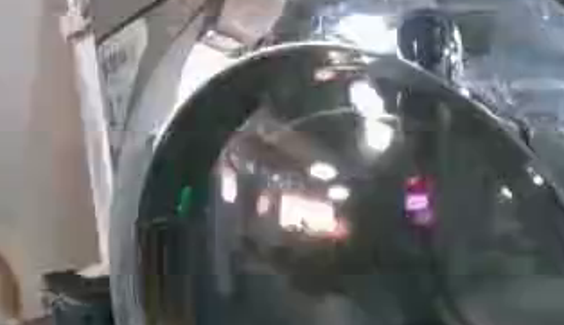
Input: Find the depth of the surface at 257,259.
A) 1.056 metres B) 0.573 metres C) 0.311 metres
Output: B
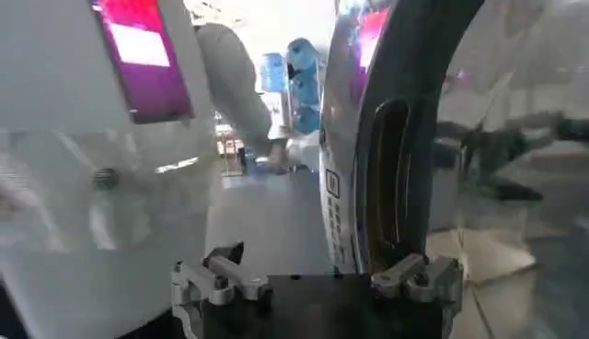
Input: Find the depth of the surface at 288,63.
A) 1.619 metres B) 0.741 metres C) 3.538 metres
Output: C
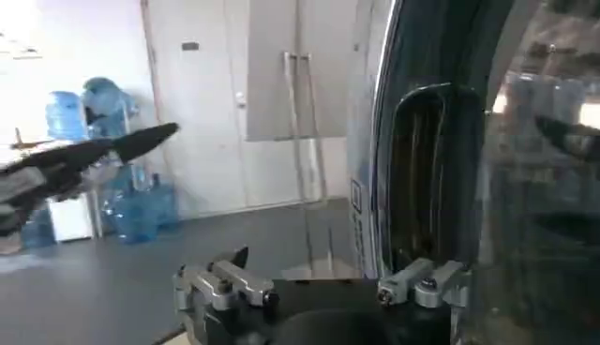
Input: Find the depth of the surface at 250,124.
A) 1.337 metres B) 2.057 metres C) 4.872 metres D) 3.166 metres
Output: A
